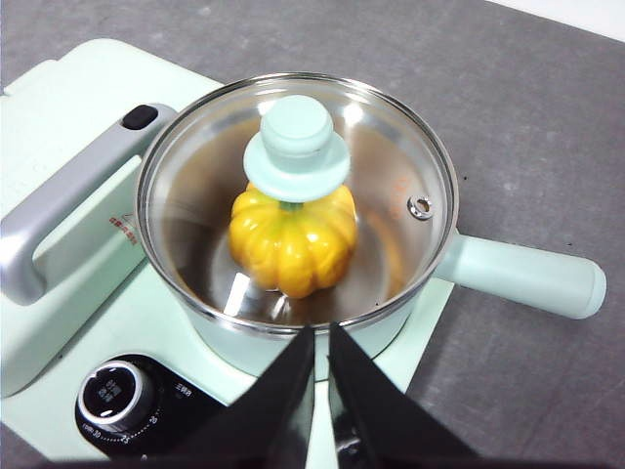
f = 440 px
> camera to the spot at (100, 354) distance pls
Approx. 26.0 cm.
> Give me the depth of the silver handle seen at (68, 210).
Approx. 23.7 cm.
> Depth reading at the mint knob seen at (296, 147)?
Approx. 17.9 cm.
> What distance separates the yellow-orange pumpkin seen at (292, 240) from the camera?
Approx. 24.9 cm.
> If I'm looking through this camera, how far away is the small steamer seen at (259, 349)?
Approx. 20.7 cm.
